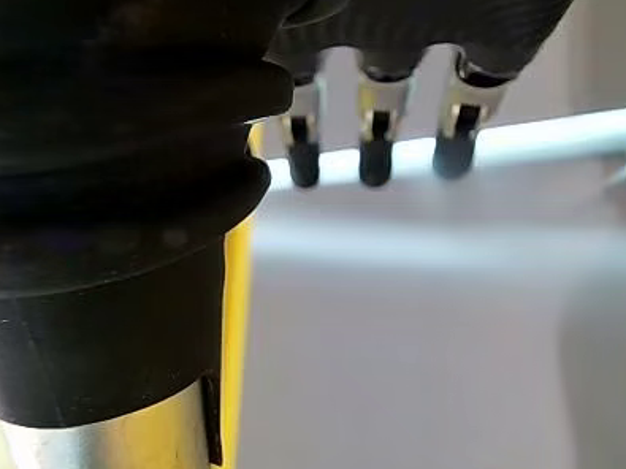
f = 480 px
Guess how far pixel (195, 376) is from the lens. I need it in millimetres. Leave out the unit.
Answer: 66
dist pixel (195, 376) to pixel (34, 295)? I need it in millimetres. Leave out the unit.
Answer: 25
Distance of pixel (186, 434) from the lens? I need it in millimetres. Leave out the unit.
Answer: 70
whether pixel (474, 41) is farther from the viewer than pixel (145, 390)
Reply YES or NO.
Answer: YES.
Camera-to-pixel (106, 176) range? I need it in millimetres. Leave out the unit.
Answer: 47
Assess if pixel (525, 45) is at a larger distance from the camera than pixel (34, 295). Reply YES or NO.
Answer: YES.
